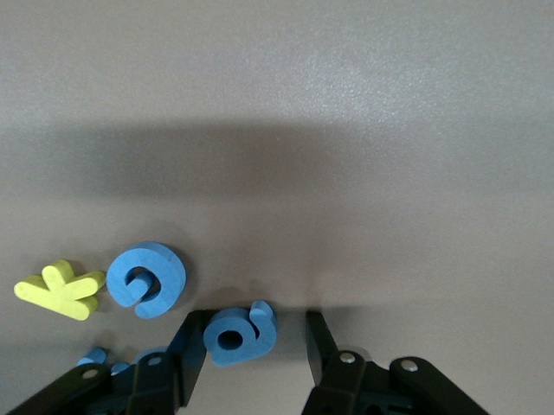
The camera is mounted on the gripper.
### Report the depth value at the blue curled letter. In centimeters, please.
I'd estimate 14.6 centimeters.

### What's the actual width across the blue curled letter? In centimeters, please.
Best guess: 3.3 centimeters.

